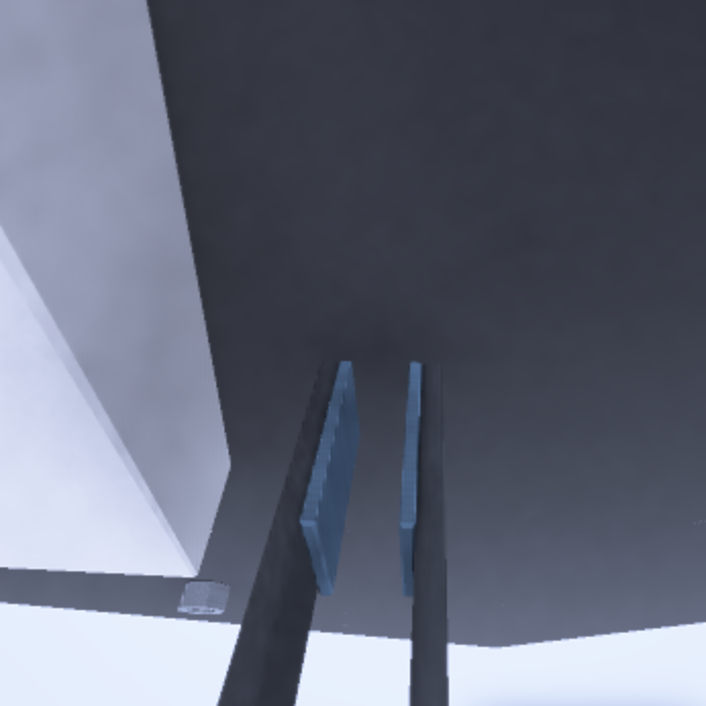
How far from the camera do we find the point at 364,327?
98 mm

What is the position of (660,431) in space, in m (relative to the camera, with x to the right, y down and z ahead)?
(0.090, 0.023, 0.124)

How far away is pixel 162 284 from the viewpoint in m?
0.075

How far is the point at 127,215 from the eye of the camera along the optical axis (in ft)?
0.195

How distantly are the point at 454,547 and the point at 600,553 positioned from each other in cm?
7.7

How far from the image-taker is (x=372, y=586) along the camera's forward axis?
1.057 ft

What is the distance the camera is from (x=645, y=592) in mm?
304

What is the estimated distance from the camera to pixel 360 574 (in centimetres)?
29.4

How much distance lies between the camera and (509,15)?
0.046 m

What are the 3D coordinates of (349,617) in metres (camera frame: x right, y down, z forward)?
(0.003, 0.220, 0.431)

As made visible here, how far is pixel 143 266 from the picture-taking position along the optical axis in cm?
6.7
